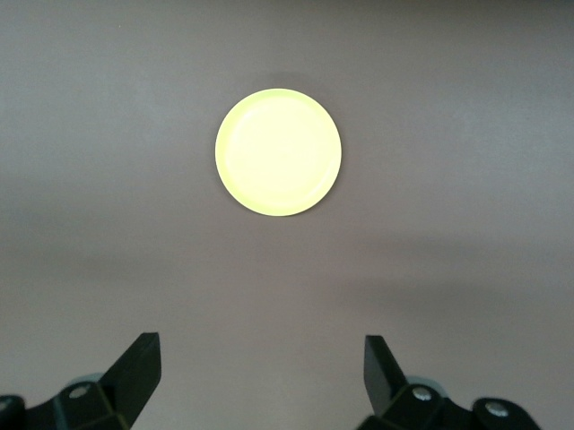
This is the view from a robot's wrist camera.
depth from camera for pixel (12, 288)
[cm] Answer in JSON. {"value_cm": 57.5}
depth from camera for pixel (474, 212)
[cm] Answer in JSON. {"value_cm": 53.5}
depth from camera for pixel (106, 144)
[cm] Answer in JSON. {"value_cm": 53.5}
